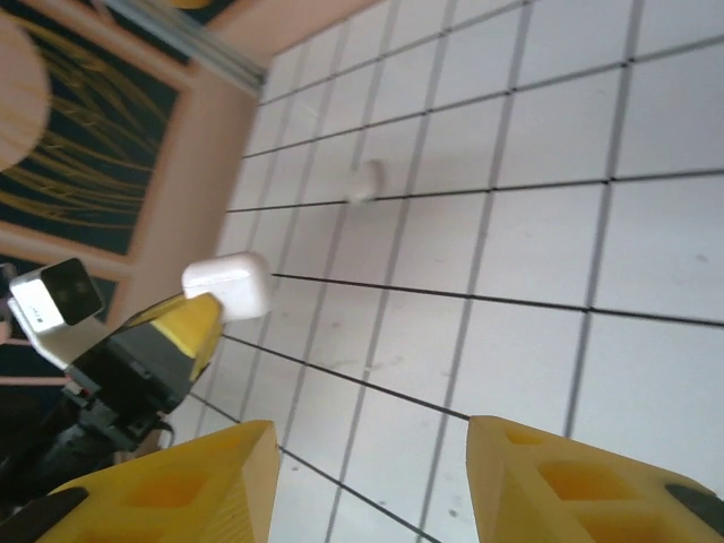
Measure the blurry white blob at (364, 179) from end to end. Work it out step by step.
True size ≈ 4.9 cm
Opposite edges: (362, 163), (368, 202)
Apparent size = √((368 − 362)² + (202 − 163)²) = 39 px
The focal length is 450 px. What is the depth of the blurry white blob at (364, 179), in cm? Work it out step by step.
Depth = focal length × true size ÷ apparent size = 450 × 4.9 ÷ 39 = 56.5 cm
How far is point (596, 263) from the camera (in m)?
0.33
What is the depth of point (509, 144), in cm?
40.7
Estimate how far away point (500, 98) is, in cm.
42.7
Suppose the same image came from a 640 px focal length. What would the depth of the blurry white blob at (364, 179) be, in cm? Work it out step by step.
Depth = focal length × true size ÷ apparent size = 640 × 4.9 ÷ 39 = 80.4 cm
